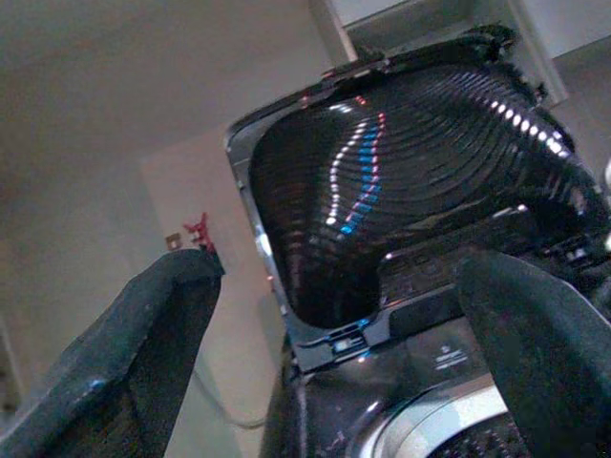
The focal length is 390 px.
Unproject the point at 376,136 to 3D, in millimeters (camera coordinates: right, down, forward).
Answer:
(103, -142, 577)

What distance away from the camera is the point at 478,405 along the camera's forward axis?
608 mm

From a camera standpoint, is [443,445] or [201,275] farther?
[443,445]

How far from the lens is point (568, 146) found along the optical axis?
0.534 metres

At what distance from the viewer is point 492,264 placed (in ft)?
0.285

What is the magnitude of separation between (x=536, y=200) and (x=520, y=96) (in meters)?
0.168

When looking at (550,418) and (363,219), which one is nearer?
(550,418)

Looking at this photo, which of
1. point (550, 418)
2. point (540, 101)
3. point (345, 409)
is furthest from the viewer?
point (540, 101)

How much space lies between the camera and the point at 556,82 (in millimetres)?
1255

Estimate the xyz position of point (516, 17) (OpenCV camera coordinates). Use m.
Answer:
(0.699, -0.720, 1.285)

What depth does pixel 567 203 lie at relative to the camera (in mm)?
543

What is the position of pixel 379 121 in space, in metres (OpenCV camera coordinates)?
(0.110, -0.168, 0.587)

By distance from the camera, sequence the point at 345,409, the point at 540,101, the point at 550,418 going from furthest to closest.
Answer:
the point at 540,101
the point at 345,409
the point at 550,418

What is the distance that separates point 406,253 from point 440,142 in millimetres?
169

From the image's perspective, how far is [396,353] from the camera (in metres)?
0.557

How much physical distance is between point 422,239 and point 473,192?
96 mm

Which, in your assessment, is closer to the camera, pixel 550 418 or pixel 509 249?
pixel 550 418

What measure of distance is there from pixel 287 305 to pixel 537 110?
1.523 feet

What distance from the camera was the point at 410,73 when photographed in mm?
620

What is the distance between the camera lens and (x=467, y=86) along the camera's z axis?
588mm

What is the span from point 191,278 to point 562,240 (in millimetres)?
616

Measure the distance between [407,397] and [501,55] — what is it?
569mm

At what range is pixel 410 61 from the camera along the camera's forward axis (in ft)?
2.062
